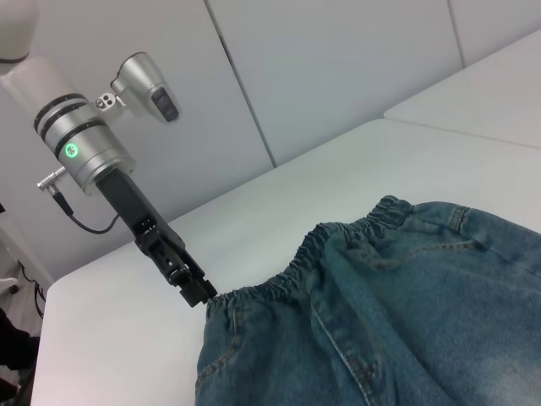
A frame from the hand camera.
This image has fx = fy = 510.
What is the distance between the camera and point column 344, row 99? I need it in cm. It's roughly 83.8 cm from the lens.
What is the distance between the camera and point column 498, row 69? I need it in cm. It's roughly 81.3 cm from the lens.
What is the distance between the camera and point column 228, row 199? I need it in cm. It's roughly 80.2 cm from the lens.
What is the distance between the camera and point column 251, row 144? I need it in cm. It's roughly 82.0 cm from the lens.
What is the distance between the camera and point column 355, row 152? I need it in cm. It's roughly 76.1 cm from the lens.
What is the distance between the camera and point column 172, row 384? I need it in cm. It's roughly 44.4 cm from the lens.
